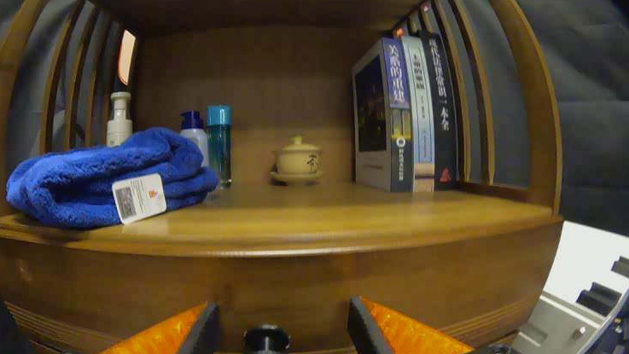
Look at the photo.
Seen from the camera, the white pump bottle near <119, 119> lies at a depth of 38.7cm.
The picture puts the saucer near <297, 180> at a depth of 46.4cm.
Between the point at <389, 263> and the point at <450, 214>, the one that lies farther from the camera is the point at <450, 214>.
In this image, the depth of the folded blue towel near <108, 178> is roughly 17.0cm.
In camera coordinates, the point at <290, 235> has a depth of 16.6cm.
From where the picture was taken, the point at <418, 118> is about 37.1cm away.
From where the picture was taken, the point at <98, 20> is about 28.6cm away.
